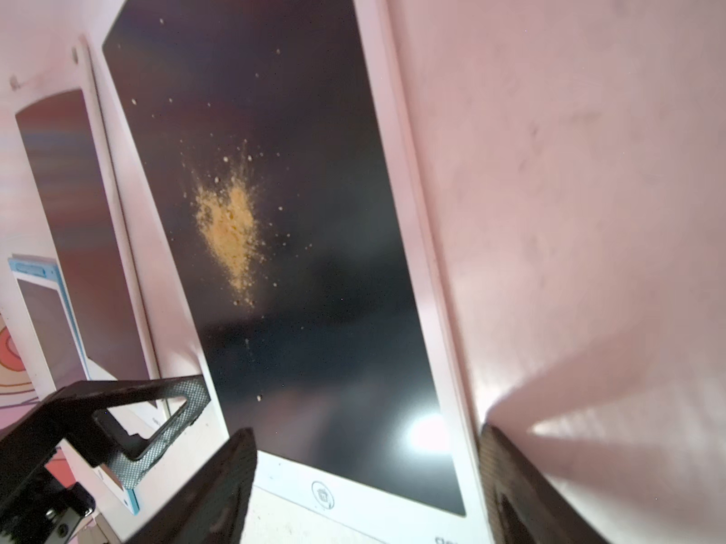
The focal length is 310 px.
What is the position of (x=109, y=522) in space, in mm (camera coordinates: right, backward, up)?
(-404, -497, -374)

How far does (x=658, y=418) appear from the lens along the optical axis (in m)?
0.072

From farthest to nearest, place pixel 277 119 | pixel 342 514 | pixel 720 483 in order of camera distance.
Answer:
pixel 342 514 > pixel 277 119 > pixel 720 483

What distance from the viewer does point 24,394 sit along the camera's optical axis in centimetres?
59.4

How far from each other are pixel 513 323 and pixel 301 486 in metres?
0.149

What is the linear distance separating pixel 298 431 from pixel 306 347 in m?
0.051

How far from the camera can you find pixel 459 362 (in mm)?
99

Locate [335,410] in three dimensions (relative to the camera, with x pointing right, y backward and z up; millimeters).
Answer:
(-13, -139, -59)

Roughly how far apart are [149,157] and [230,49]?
88mm

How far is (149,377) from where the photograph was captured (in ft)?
0.796

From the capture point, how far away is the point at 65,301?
32.5 cm

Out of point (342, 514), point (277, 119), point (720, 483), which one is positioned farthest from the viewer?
point (342, 514)

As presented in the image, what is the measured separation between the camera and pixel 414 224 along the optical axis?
0.095 meters

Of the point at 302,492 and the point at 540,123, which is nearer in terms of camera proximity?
the point at 540,123

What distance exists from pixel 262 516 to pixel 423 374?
17.5cm

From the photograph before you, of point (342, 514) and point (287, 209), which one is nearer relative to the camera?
point (287, 209)

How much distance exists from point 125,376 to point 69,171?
162mm

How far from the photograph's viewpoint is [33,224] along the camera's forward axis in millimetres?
327

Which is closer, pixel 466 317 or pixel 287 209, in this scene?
pixel 466 317

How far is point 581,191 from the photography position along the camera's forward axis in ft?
0.231

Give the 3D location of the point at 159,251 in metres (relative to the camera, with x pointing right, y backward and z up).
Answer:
(-0.127, -0.193, 0.012)

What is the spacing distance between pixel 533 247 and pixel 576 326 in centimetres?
2.2

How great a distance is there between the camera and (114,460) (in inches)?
7.72
